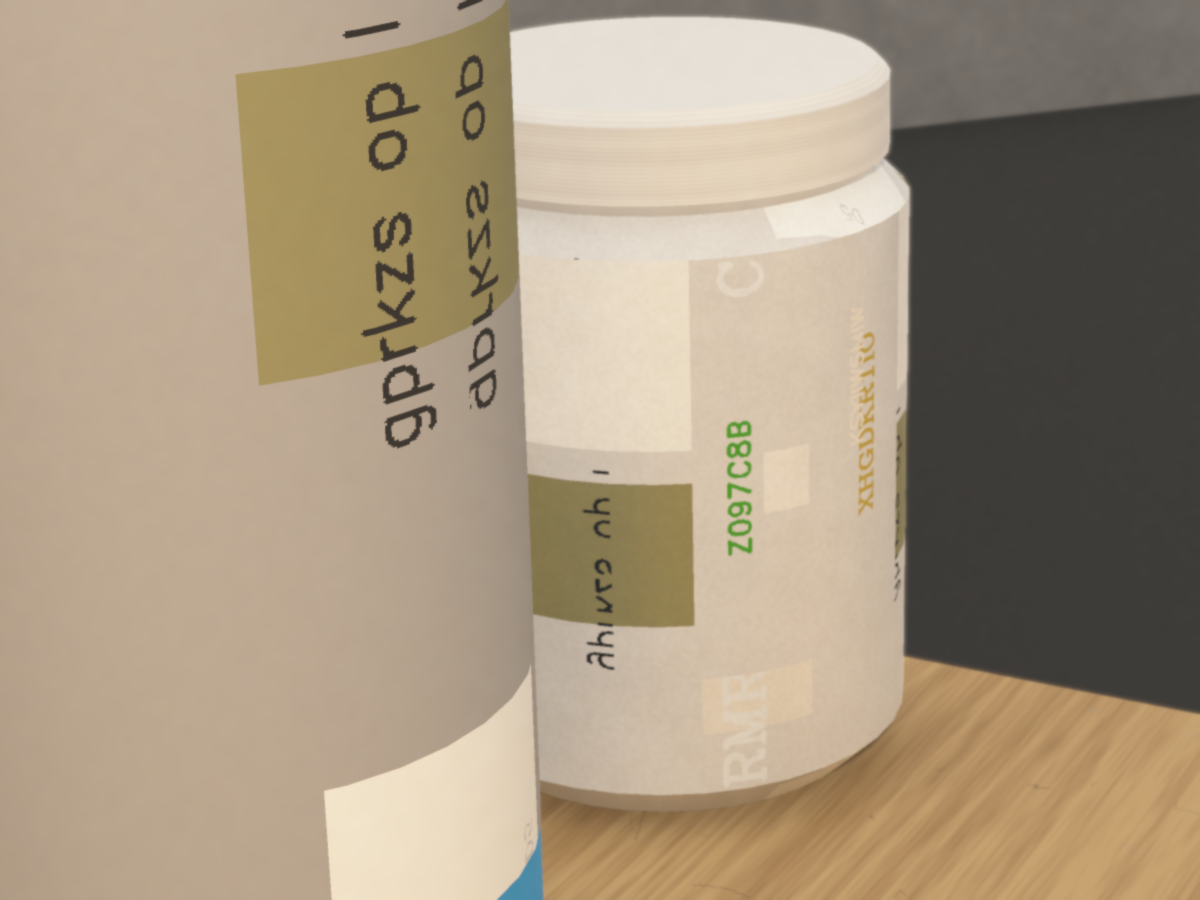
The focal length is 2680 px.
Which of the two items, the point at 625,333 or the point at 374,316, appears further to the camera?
the point at 625,333

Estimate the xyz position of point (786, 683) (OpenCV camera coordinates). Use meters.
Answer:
(0.028, 0.034, 0.395)

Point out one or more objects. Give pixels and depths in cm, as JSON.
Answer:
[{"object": "jar", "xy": [710, 404], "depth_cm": 37.7}]

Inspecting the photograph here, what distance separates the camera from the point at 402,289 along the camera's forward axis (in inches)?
10.58

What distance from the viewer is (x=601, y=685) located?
39.3 cm

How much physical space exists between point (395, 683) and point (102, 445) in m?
0.041

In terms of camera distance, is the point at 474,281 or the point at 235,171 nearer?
the point at 235,171

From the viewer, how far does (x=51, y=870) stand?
280mm

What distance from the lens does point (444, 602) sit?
28.3 centimetres

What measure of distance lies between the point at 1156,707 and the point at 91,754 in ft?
0.702

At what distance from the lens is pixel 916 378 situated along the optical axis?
9.758ft

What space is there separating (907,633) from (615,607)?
1.969 m

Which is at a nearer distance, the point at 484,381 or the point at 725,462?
the point at 484,381

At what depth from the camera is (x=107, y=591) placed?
26.8cm

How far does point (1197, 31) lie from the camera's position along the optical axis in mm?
4196

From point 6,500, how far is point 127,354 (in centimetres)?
2.1

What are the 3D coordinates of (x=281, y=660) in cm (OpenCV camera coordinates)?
(-3.2, 2.1, 27.3)

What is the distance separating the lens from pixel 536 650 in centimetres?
39.5
